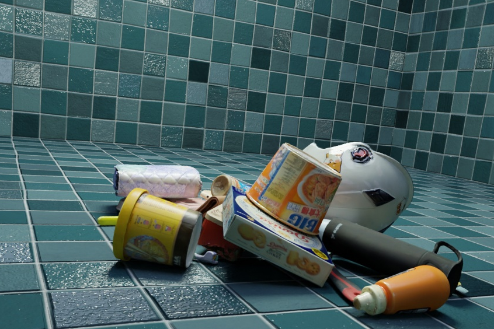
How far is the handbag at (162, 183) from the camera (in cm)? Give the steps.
Edge pixels: (113, 181), (201, 182)
True size ≈ 20.8 cm
Apparent size = sqrt((201 - 113)^2 + (182 - 181)^2) = 88 px
Focal length ≈ 540 px
Distance from the camera = focal length * true size / apparent size = 540 * 20.8 / 88 = 127.6 cm
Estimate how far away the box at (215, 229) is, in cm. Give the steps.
Edge pixels: (210, 209), (233, 261)
True size ≈ 10.5 cm
Apparent size = sqrt((233 - 210)^2 + (261 - 209)^2) = 57 px
Distance from the camera = focal length * true size / apparent size = 540 * 10.5 / 57 = 99.5 cm
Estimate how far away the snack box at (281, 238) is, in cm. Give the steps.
Edge pixels: (223, 206), (331, 272)
True size ≈ 21.2 cm
Apparent size = sqrt((331 - 223)^2 + (272 - 206)^2) = 127 px
Distance from the camera = focal length * true size / apparent size = 540 * 21.2 / 127 = 90.1 cm
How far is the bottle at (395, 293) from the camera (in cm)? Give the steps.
Edge pixels: (352, 301), (450, 289)
True size ≈ 14.1 cm
Apparent size = sqrt((450 - 352)^2 + (301 - 289)^2) = 99 px
Distance from the camera = focal length * true size / apparent size = 540 * 14.1 / 99 = 76.9 cm
